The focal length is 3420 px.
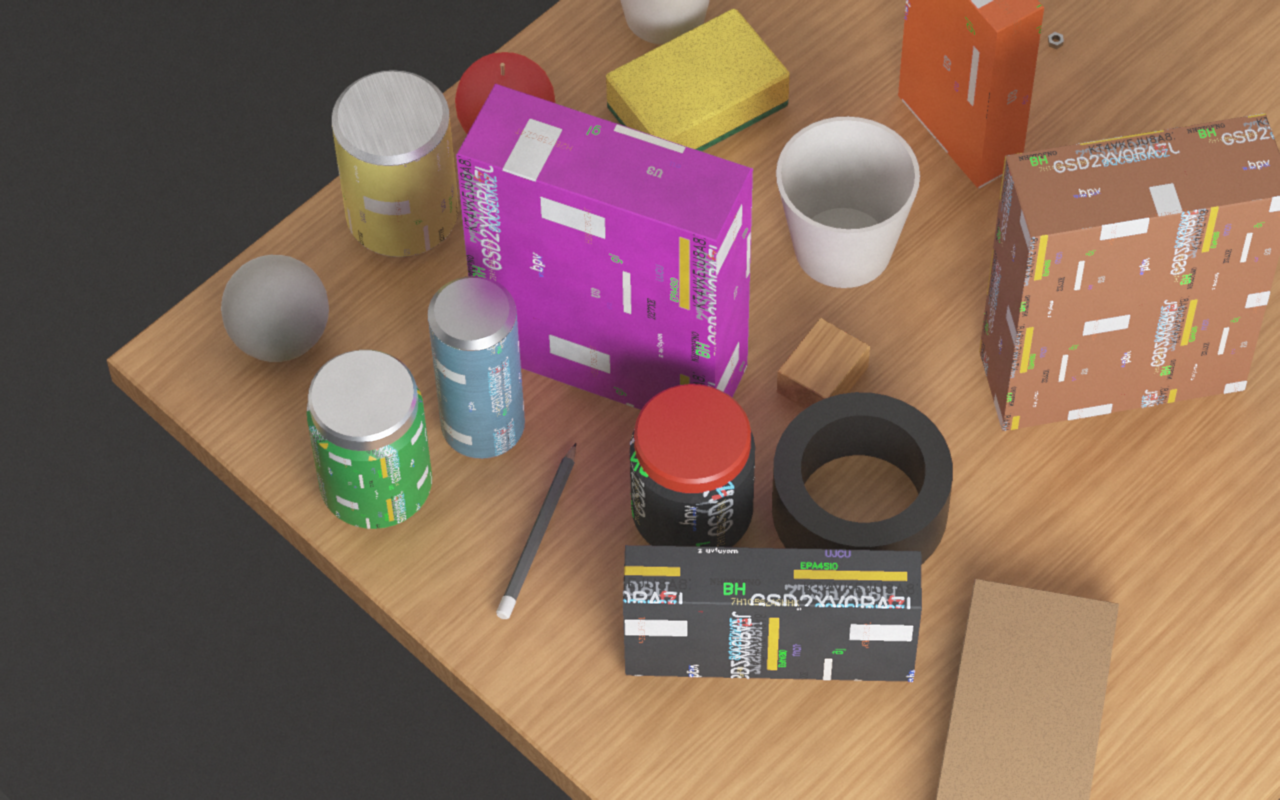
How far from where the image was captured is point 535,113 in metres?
2.017

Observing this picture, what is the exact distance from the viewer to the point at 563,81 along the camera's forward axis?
2.299m

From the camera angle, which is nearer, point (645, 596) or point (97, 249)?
point (645, 596)

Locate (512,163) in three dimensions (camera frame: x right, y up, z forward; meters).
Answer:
(-0.075, 0.138, 1.998)

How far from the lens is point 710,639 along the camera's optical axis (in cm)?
201.8

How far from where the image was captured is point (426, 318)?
2.200 metres

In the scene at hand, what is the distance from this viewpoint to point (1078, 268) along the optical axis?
6.576ft

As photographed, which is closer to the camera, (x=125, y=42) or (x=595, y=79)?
(x=595, y=79)

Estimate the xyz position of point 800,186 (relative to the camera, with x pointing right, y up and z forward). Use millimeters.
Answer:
(103, 137, 2202)

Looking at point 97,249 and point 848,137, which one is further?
point 97,249

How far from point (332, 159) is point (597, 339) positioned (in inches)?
44.18

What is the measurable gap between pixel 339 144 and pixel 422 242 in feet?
0.331

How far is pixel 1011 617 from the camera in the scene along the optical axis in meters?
2.048

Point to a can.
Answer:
(396, 163)

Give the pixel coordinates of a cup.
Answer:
(846, 197)

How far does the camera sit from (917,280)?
221.1 centimetres

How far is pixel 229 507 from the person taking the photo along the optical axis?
9.808 feet

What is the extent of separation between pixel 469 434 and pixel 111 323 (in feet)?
3.444

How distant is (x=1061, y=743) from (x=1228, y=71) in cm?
53.5
